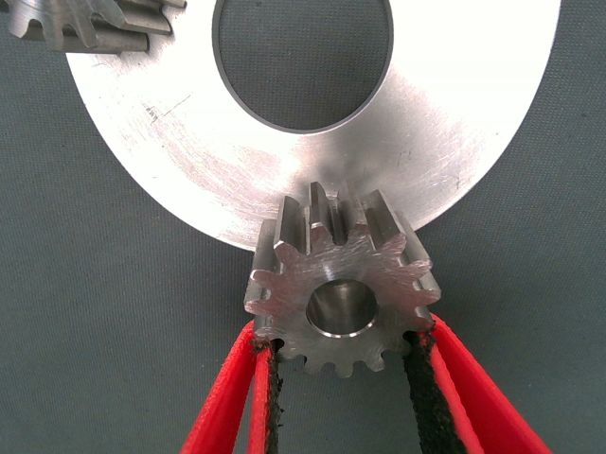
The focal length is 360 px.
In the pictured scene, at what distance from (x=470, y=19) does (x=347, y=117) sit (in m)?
0.041

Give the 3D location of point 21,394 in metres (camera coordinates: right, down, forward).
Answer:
(-0.134, 0.081, 0.168)

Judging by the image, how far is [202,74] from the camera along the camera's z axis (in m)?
0.104

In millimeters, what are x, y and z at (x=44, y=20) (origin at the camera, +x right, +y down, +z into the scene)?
(-54, -41, 74)

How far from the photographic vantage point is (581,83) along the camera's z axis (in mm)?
107

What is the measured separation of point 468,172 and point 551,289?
2.59 inches

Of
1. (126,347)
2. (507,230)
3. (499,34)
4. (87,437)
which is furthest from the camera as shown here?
(87,437)

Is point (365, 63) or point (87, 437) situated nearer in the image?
point (365, 63)

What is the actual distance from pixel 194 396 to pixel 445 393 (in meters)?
0.136

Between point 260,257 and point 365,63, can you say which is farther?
point 365,63

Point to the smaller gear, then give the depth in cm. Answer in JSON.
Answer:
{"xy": [340, 294], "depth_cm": 8.5}

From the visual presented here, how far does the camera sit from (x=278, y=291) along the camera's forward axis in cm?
7.4

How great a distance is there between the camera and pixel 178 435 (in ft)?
0.585

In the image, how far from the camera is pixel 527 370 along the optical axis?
0.514ft

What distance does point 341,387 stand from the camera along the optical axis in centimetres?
16.2

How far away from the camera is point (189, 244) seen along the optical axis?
0.133 m

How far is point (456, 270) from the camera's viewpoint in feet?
0.448

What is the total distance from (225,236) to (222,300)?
1.29 inches
